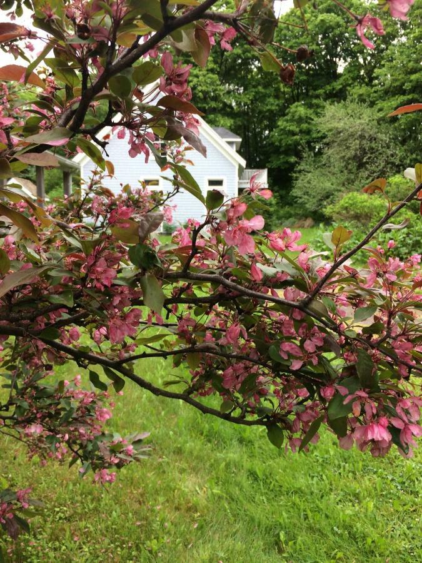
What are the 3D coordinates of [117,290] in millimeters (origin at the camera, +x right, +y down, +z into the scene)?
(-183, 18, 914)

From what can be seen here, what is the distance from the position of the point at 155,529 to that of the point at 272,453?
0.86 meters

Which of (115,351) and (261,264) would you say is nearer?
(261,264)

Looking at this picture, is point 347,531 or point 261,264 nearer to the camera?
point 261,264

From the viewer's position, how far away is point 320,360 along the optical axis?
36.1 inches

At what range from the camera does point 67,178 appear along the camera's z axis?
671cm

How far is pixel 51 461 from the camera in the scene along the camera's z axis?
274 cm

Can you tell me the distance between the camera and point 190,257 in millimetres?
783

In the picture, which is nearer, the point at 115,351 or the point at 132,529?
the point at 115,351

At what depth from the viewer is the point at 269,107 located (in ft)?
89.6

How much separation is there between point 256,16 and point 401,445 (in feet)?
2.52

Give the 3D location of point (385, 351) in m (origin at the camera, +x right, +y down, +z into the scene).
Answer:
(0.32, 0.13, 0.85)

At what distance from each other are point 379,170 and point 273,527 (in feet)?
56.5

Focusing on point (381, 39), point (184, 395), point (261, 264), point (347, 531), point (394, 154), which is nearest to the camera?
point (261, 264)

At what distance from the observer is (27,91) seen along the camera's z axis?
1094 millimetres

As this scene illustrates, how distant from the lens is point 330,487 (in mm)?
2439

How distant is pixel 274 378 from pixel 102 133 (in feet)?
47.2

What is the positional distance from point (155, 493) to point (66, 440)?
2.58ft

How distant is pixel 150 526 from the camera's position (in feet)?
7.07

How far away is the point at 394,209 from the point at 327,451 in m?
2.32

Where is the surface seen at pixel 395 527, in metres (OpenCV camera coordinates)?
(0.85, 1.13, 2.14)

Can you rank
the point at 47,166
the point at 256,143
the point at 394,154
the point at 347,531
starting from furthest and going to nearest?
the point at 256,143, the point at 394,154, the point at 347,531, the point at 47,166

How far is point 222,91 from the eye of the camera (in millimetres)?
25938
